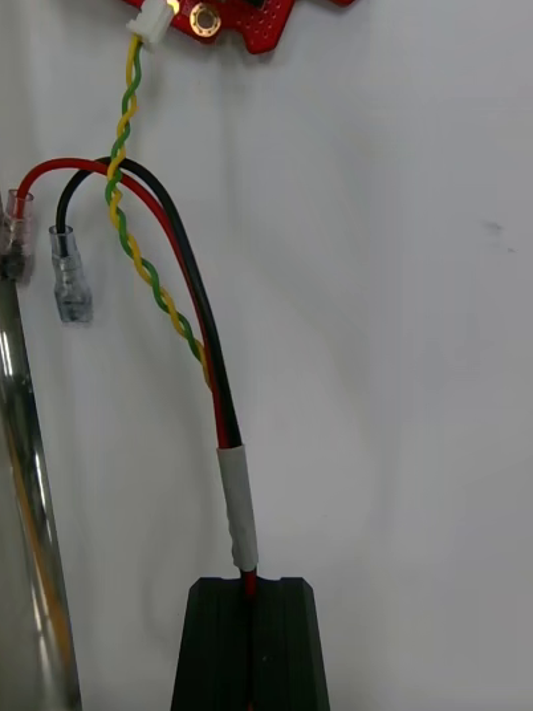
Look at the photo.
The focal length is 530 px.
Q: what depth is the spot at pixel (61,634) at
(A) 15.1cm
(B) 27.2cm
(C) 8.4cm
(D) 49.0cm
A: A
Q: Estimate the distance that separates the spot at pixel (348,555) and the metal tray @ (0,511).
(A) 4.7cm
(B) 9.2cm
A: B
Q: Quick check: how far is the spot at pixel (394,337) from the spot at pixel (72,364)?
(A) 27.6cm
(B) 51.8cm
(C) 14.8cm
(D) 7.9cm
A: D
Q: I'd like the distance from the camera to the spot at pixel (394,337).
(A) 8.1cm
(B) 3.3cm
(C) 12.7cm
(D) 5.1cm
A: C
